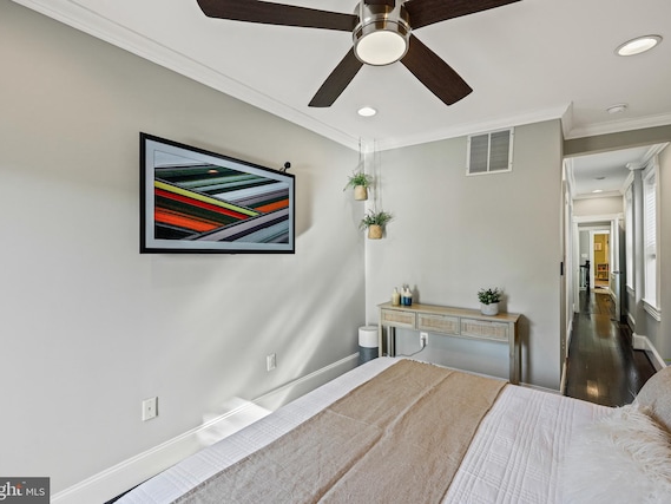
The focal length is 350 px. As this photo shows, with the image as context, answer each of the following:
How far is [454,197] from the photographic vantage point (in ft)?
10.9

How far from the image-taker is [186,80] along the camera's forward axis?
2.19 meters

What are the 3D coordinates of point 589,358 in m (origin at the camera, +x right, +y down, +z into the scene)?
(3.07, 1.28, 4.09)

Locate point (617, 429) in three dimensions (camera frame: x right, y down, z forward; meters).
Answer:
(0.91, 0.57, 1.08)

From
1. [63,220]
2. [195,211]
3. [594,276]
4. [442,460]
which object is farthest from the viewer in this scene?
[594,276]

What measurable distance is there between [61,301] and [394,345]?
112 inches

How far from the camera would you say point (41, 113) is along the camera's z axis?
164 centimetres

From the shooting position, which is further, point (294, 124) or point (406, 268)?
point (406, 268)

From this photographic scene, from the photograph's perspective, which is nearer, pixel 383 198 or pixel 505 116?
pixel 505 116

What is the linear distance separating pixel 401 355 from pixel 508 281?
4.36 feet

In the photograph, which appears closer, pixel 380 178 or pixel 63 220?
pixel 63 220

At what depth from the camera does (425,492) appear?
40.5 inches

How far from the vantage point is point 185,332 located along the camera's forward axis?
2183mm

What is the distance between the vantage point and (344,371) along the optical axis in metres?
3.53

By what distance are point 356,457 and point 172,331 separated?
1.42 meters

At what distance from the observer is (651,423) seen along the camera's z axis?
106cm

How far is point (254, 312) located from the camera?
8.63 ft

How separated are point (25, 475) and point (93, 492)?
33 centimetres

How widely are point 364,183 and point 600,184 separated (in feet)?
16.2

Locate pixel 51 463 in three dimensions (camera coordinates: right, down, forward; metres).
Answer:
(-1.33, 0.99, 1.66)

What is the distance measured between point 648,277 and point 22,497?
6.00 m

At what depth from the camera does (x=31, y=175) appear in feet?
5.26

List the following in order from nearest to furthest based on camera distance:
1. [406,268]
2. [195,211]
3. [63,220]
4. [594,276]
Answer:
1. [63,220]
2. [195,211]
3. [406,268]
4. [594,276]
